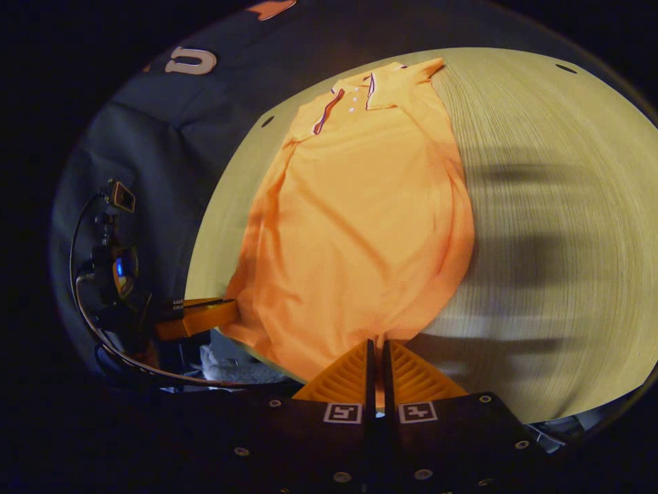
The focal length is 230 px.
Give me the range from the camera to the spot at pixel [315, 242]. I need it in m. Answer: 0.224 meters
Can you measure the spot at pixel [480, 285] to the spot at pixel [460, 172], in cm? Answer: 10.9 centimeters
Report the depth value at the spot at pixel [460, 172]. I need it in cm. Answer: 15.4 centimeters
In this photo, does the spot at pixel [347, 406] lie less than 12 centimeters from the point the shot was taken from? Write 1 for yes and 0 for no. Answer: 1
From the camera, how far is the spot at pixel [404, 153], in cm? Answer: 19.9 centimeters
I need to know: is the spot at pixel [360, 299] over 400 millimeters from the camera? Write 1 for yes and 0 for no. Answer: 0
